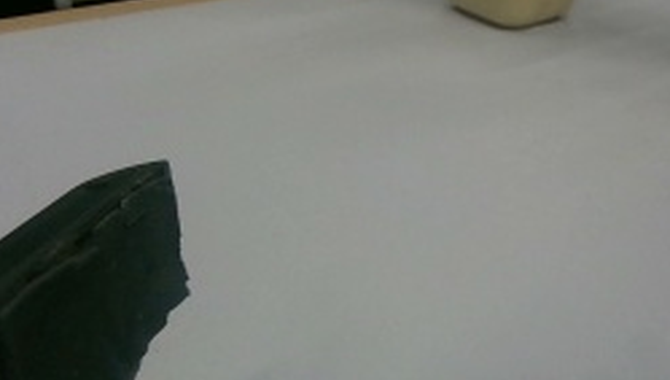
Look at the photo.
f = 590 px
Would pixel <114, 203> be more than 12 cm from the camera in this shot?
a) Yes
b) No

b

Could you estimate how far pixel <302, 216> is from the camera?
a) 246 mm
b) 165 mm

a

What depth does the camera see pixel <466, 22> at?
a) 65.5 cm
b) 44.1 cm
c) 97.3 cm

b

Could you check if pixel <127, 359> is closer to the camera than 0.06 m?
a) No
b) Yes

a

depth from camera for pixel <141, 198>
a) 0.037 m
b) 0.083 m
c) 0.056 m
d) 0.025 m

b

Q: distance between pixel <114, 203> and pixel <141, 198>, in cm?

0.5 cm

